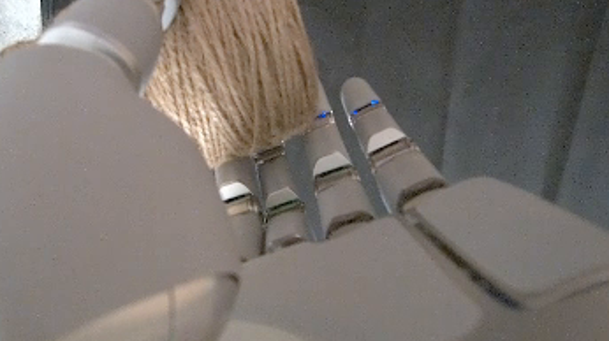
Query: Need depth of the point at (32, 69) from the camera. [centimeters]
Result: 5.5cm
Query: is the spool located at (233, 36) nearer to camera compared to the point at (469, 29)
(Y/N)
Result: Y
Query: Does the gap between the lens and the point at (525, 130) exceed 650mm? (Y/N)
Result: N
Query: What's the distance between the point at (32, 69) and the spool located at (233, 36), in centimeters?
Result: 7.6cm
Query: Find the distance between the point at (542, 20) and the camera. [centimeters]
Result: 36.6cm
